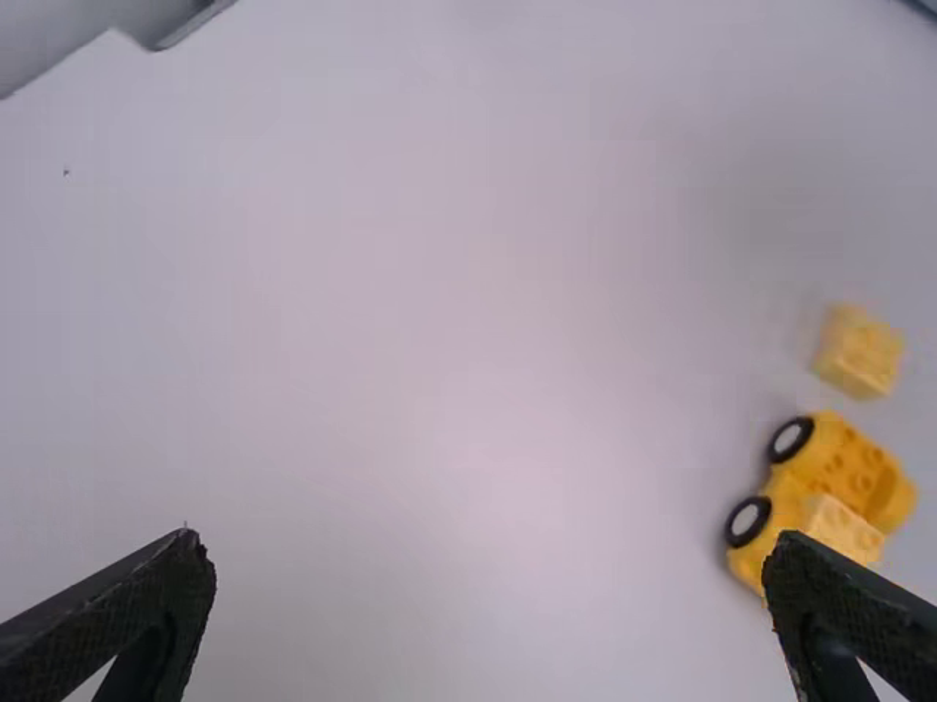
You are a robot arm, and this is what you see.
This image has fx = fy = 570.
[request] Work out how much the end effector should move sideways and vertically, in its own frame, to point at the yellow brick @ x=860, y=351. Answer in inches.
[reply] Right by 7.7 in, then down by 2.1 in
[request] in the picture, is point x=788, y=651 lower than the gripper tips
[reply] Yes
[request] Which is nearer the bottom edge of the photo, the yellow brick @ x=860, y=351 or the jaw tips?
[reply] The jaw tips
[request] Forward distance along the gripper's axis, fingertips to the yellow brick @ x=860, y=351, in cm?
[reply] Roughly 19.5 cm
